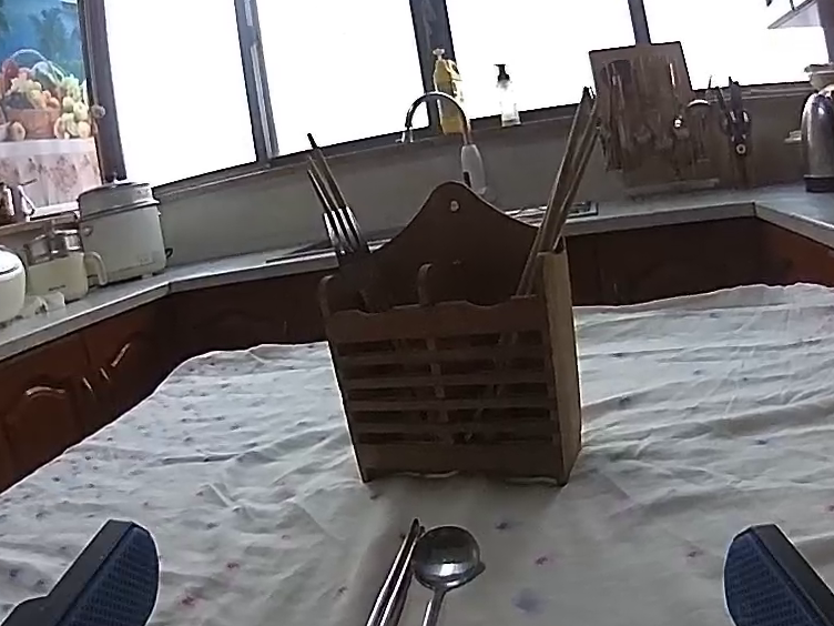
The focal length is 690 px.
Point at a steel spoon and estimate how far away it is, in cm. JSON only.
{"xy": [450, 561], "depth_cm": 32.1}
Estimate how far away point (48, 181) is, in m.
2.10
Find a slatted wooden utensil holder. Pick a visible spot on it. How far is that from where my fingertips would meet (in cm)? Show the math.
Where the fingertips would meet: pixel (441, 515), depth: about 12.9 cm
Slatted wooden utensil holder: pixel (456, 374), depth: about 41.5 cm
Ahead = object depth - fingertip depth = 41.5 - 12.9 = 28.6 cm
Right of the fingertips: about 1.1 cm
Down from the fingertips: about -0.8 cm
Distance = sqrt(ahead^2 + right^2 + down^2) = sqrt(28.6^2 + 1.1^2 + (-0.8)^2) = 28.6 cm
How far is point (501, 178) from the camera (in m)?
2.01
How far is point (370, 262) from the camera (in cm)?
47.9
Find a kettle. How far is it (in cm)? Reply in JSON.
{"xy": [832, 154], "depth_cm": 129.2}
